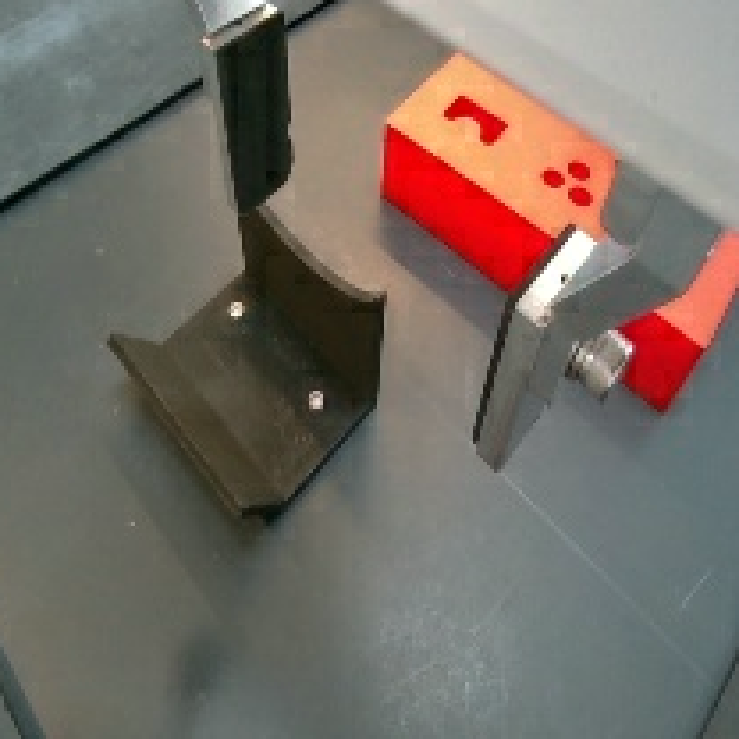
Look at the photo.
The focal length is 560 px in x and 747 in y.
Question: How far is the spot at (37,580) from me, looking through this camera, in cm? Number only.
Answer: 28.2

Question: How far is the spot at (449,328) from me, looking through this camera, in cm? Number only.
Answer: 37.7

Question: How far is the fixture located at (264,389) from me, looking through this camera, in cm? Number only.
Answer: 33.8

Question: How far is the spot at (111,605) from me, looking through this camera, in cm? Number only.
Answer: 27.9

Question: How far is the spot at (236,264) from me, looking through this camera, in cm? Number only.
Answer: 39.4

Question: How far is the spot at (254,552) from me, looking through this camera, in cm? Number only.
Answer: 29.7

